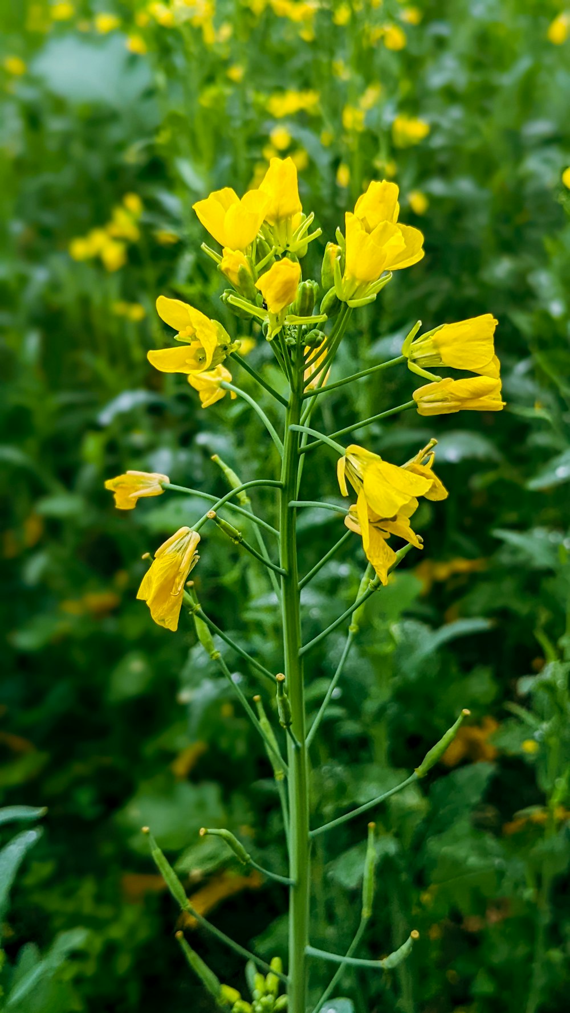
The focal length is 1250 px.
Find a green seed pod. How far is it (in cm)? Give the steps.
Location: (369, 873)
Endpoints: (366, 916), (372, 822)
Span in pixels = sqrt((372 - 366)^2 + (916 - 822)^2) = 94 px
True span: about 1.5 cm
Distance from the camera = focal length * true span / span in pixels = 1250 * 1.5 / 94 = 19.9 cm
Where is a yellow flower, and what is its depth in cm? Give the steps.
Location: (170, 578)
Endpoints: (155, 622), (184, 528)
Span in pixels = sqrt((184 - 155)^2 + (622 - 528)^2) = 98 px
True span: about 1.3 cm
Distance from the camera = focal length * true span / span in pixels = 1250 * 1.3 / 98 = 16.6 cm
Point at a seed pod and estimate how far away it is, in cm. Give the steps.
Location: (441, 746)
Endpoints: (418, 776), (468, 710)
Span in pixels = sqrt((468 - 418)^2 + (776 - 710)^2) = 83 px
True span: about 1.2 cm
Distance from the camera = focal length * true span / span in pixels = 1250 * 1.2 / 83 = 18.1 cm
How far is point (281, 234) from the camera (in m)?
0.173
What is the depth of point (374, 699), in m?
0.261
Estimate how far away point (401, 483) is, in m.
0.162
